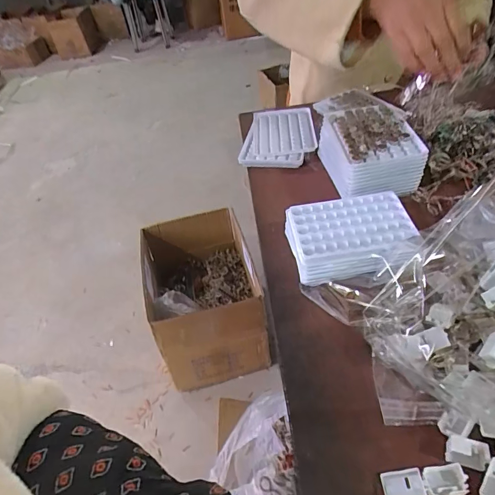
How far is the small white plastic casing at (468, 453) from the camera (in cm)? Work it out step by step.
Edges: (445, 446), (491, 459)
Actual size: about 3.4 cm
Size in the image = sqrt((491 - 445)^2 + (459 - 446)^2) = 48 px
Focal length: about 400 px
Depth = focal length * actual size / size in the image = 400 * 3.4 / 48 = 28.3 cm
